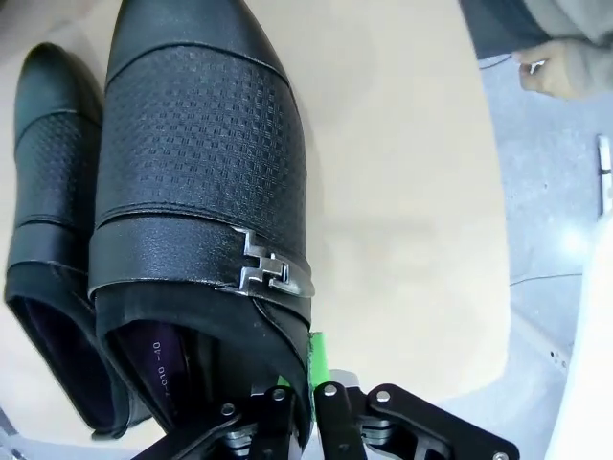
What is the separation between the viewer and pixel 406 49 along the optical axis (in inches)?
7.97

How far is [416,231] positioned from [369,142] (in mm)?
69

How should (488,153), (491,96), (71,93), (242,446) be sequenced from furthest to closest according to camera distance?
(491,96) → (488,153) → (71,93) → (242,446)

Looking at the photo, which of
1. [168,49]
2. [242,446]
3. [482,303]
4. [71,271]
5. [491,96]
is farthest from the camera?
[491,96]

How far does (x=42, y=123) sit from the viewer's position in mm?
165

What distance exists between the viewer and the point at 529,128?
1057mm

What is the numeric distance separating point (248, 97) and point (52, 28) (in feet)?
0.760

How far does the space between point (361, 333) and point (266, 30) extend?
0.735 ft

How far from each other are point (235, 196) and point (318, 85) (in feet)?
0.447

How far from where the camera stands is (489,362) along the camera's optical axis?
0.872 feet

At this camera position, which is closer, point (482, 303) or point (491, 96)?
point (482, 303)

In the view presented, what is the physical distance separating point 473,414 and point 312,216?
158.7 cm

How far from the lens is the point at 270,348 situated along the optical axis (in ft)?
0.329

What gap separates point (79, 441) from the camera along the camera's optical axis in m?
0.284

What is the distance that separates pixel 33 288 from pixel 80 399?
0.079m

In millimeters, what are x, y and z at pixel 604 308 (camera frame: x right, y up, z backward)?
(309, -73, -259)

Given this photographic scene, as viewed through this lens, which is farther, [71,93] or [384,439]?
[71,93]

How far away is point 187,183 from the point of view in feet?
0.332

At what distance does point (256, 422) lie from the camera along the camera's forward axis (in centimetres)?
8.9

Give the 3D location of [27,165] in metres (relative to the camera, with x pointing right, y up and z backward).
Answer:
(-0.171, 0.044, -0.161)

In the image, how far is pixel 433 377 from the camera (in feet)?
0.873

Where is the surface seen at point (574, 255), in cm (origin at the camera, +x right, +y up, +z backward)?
(113.6, -7.4, -116.9)
